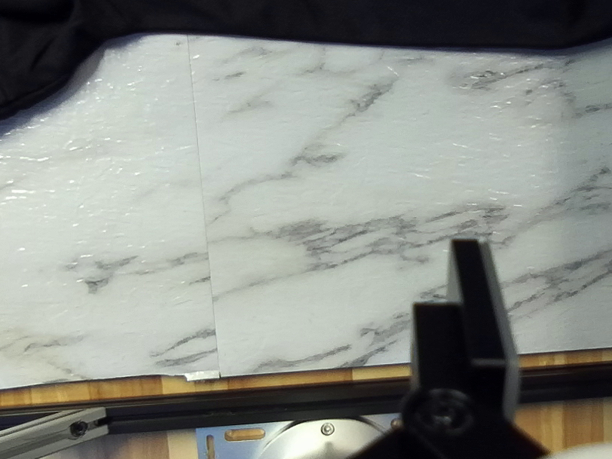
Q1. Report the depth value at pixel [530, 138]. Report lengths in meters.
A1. about 0.533 m

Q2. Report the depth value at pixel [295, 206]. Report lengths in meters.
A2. about 0.546 m

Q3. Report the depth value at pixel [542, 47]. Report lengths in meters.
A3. about 0.519 m

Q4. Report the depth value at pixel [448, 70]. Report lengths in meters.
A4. about 0.528 m

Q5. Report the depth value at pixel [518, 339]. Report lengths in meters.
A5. about 0.554 m

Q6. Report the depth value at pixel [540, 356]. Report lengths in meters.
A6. about 0.555 m

